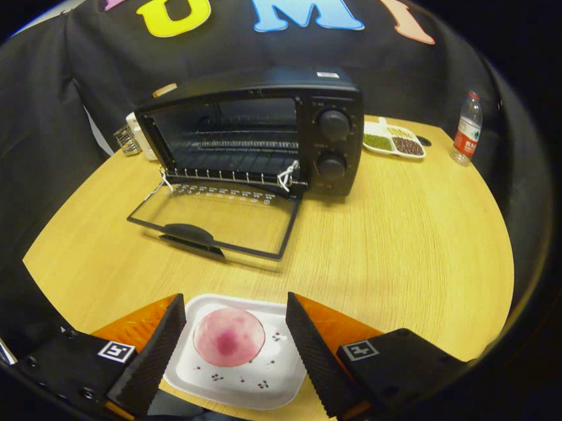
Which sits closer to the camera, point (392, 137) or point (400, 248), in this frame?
Of point (392, 137) and point (400, 248), the shallower in depth is point (400, 248).
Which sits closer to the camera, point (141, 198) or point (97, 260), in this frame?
Of point (141, 198) and point (97, 260), the shallower in depth is point (97, 260).
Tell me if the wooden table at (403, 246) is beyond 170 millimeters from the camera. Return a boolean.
true
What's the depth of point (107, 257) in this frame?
Along the camera's viewing axis, point (107, 257) is 267 millimeters out.
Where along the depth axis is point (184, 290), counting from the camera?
Seen from the camera, point (184, 290) lies at a depth of 235 millimeters.
